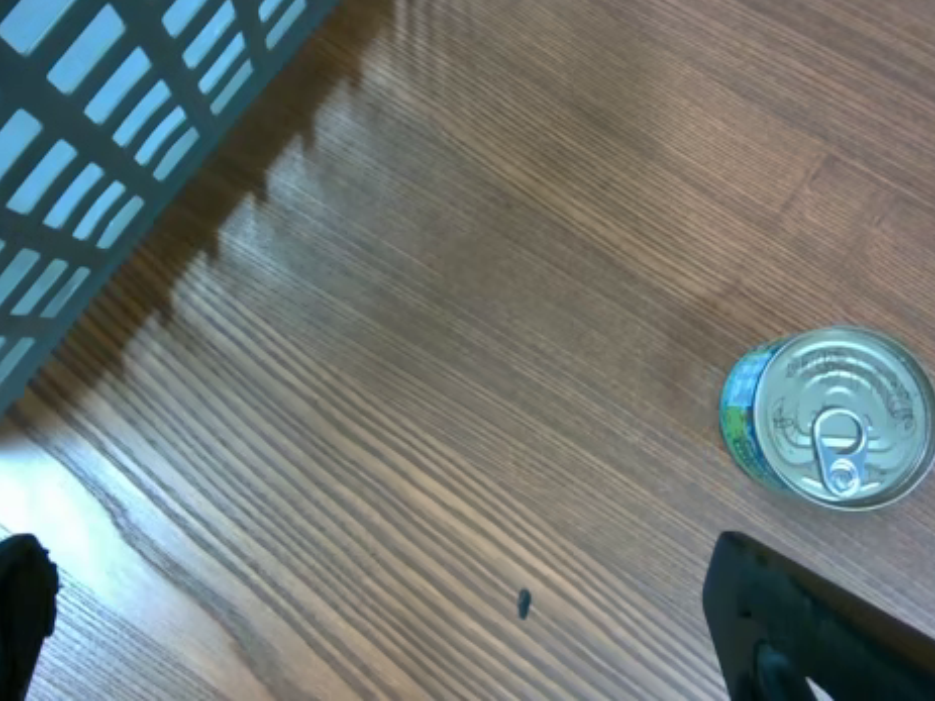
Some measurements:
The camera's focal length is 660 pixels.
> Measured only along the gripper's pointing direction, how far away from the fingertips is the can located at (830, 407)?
~15.8 centimetres.
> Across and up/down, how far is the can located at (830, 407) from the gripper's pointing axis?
Right: 18.6 centimetres; down: 7.0 centimetres.
